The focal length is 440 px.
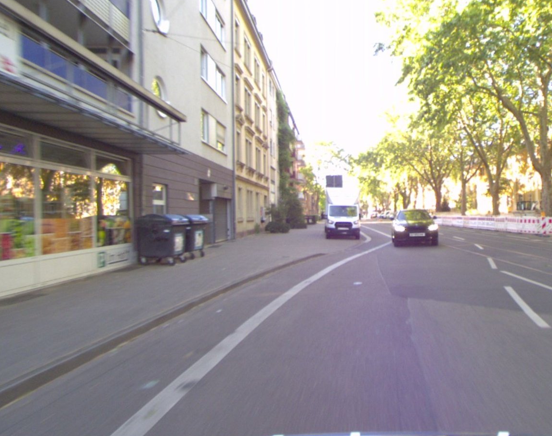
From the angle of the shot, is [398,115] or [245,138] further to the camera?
[398,115]

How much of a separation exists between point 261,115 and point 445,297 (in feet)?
95.1

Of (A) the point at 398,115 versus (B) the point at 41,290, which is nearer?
(B) the point at 41,290

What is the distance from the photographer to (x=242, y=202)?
27.8m

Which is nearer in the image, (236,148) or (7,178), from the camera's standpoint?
(7,178)

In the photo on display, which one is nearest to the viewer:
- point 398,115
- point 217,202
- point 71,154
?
point 71,154

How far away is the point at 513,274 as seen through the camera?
10045 millimetres

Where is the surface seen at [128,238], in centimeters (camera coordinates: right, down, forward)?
(-387, 56, 1310)

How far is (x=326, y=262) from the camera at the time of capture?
14.6m

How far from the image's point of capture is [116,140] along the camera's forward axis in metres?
9.99

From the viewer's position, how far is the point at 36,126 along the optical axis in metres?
8.73

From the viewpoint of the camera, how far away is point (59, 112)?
745cm

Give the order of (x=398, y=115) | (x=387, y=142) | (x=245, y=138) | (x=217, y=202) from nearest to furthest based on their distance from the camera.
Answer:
(x=217, y=202), (x=245, y=138), (x=398, y=115), (x=387, y=142)

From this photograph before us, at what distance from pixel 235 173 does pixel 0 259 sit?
1716 cm

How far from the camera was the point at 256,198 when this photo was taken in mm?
32349

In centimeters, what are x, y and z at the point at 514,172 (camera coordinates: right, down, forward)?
(3587, -679, 6005)

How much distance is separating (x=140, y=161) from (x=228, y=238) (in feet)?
38.9

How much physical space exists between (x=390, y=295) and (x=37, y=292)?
6779 millimetres

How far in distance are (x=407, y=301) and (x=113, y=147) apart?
25.5 feet

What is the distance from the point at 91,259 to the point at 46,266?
5.17 ft

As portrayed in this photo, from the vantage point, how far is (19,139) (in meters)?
9.32

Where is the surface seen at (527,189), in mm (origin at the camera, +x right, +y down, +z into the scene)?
(35395, -4013, 56031)

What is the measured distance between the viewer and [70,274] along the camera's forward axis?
10393mm
